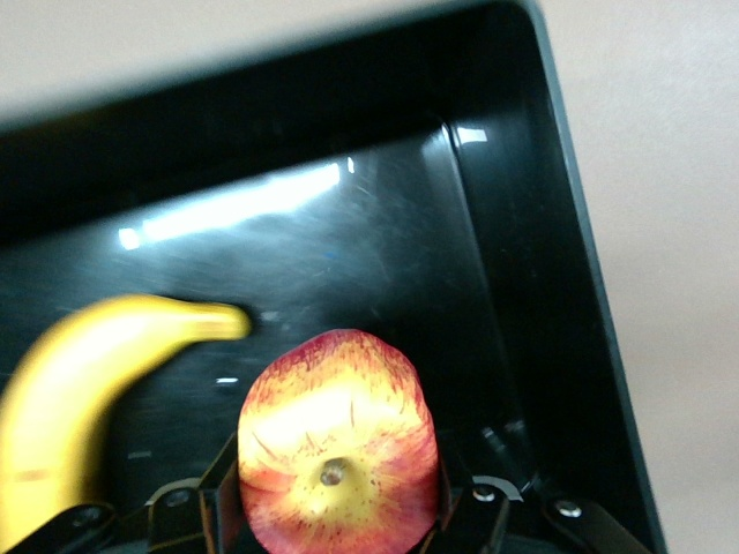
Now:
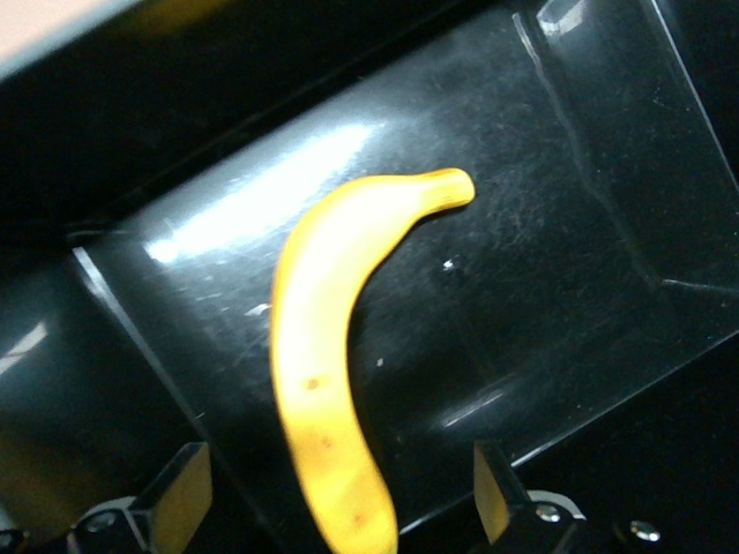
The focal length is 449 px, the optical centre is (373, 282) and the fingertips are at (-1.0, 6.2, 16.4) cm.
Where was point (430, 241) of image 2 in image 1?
[210, 359]
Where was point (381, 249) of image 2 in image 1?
[135, 365]
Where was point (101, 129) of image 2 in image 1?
out of view
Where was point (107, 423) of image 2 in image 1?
out of view
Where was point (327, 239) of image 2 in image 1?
[79, 349]
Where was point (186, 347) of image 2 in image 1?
out of view
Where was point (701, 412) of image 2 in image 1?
out of view
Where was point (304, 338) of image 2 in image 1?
[31, 434]
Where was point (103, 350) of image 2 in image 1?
out of view
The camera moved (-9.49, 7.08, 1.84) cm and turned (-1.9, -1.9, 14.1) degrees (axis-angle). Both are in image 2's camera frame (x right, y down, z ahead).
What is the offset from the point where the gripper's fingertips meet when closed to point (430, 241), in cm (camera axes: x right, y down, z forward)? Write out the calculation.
In image 1: (210, 359)
Lens distortion: small
Corrected for the turn = (210, 359) rotated by (1.9, 1.9, -14.1) degrees = (249, 378)
Shift in x = 249 - 430 = -181 px
Pixels from centre = 249 - 373 = -124 px
Depth = (focal length * move right - pixels from centre * move ahead) / shift = (449 * (-9.49) - (-124) * 1.84) / (-181) = (-4261.01 - (-228.16)) / (-181) = -4032.85 / (-181) = 22.3 cm
Right of the camera = (x - centre x) * depth / focal length = (430 - 373) * 22.3 / 449 = 2.8 cm
Down from the camera = (y - centre y) * depth / focal length = (241 - 282) * 22.3 / 449 = -2.0 cm
Offset = (right, down, depth) - fingertips = (2.8, -2.0, 22.3) - (-1.0, 6.2, 16.4) = (3.8, -8.2, 5.9) cm
Would the fingertips close on that exact spot? no
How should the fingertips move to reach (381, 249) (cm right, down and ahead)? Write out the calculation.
In image 1: (135, 365)
Lens distortion: small
Corrected for the turn = (135, 365) rotated by (1.9, 1.9, -14.1) degrees = (180, 401)
Shift in x = 180 - 381 = -201 px
Pixels from centre = 180 - 373 = -193 px
Depth = (focal length * move right - pixels from centre * move ahead) / shift = (449 * (-9.49) - (-193) * 1.84) / (-201) = (-4261.01 - (-355.12)) / (-201) = -3905.89 / (-201) = 19.4 cm
Right of the camera = (x - centre x) * depth / focal length = (381 - 373) * 19.4 / 449 = 0.3 cm
Down from the camera = (y - centre y) * depth / focal length = (249 - 282) * 19.4 / 449 = -1.4 cm
Offset = (right, down, depth) - fingertips = (0.3, -1.4, 19.4) - (-1.0, 6.2, 16.4) = (1.3, -7.6, 3.0) cm
Would the fingertips close on that exact spot? no
